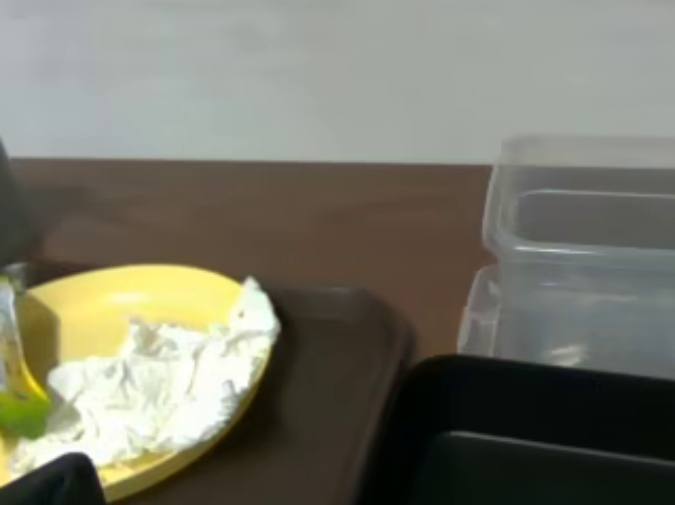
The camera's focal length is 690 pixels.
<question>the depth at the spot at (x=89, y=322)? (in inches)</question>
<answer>Its depth is about 17 inches.</answer>
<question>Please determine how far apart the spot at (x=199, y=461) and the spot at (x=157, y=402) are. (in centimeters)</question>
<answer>~4 centimeters</answer>
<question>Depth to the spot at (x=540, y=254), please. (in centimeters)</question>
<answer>28 centimeters, roughly.</answer>
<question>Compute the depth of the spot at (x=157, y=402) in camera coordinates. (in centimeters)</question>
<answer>I'd say 34 centimeters.</answer>
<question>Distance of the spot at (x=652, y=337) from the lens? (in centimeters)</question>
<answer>31 centimeters, roughly.</answer>
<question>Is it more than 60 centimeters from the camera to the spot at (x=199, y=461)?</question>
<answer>no</answer>
